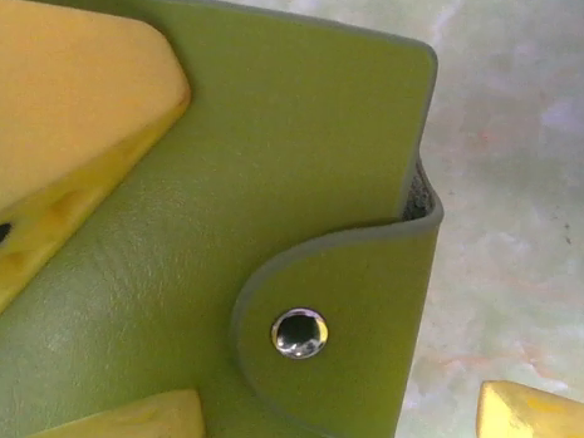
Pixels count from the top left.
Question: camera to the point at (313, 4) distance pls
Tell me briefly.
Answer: It's 36.3 centimeters away.

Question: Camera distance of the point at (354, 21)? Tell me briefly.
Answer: 33.9 centimeters, roughly.

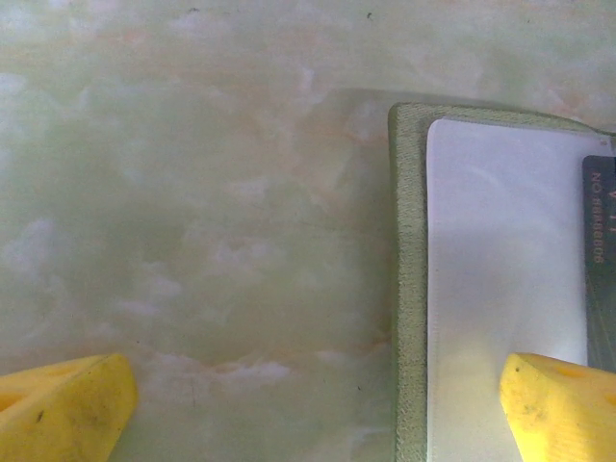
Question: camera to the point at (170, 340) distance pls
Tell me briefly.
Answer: It's 9.6 centimeters away.

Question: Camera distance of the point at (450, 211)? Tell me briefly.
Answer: 9.9 centimeters, roughly.

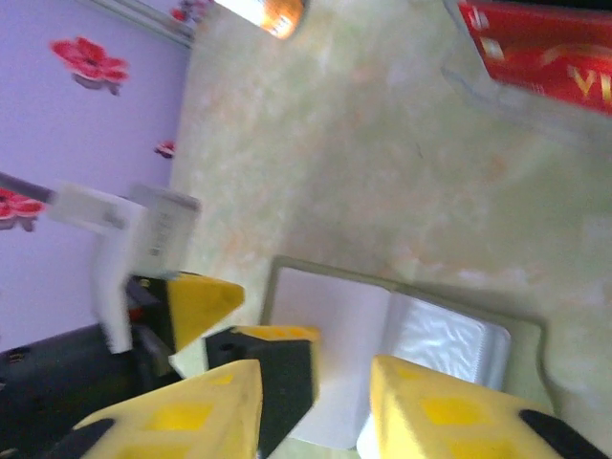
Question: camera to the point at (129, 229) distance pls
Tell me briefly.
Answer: It's 16.3 centimeters away.

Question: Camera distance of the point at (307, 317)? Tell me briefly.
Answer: 22.7 centimeters, roughly.

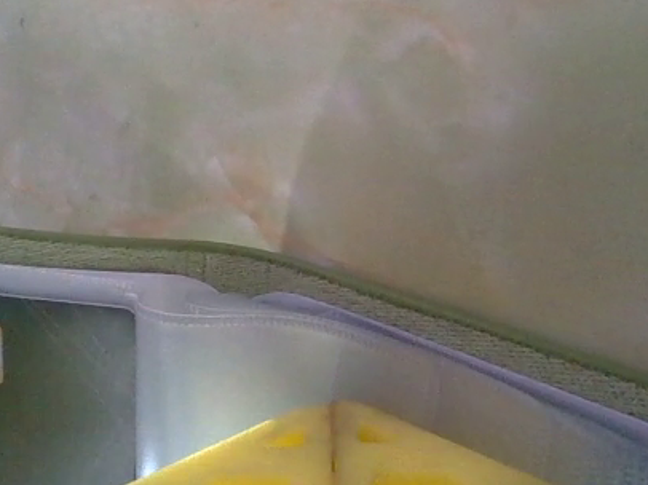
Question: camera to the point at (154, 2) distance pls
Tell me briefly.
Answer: It's 11.1 centimeters away.

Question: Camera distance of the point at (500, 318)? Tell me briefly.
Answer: 8.7 centimeters, roughly.

